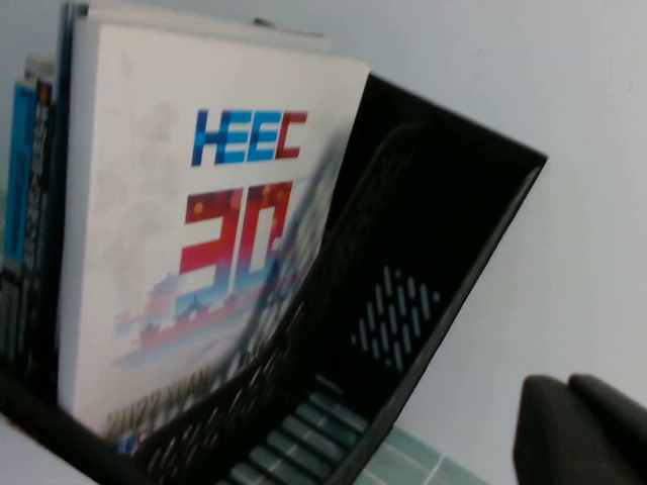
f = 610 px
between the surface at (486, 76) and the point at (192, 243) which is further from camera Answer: The surface at (486, 76)
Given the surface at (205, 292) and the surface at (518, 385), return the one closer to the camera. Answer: The surface at (205, 292)
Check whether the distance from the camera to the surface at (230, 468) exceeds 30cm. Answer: Yes
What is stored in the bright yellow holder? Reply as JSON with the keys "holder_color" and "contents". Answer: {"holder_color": "black, not yellow", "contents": "books"}
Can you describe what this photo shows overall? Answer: A tilted view shows a black holder with a white book standing in it, its cover printed with colorful lettering and an illustration of buildings. A few other books with darker and blue spines stand at the left. Behind them is a pale wall, and a dark, blurry object pokes in at the lower right.
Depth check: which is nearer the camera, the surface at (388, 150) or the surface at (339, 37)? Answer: The surface at (388, 150)
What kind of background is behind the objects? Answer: The background is a plain, pale wall.
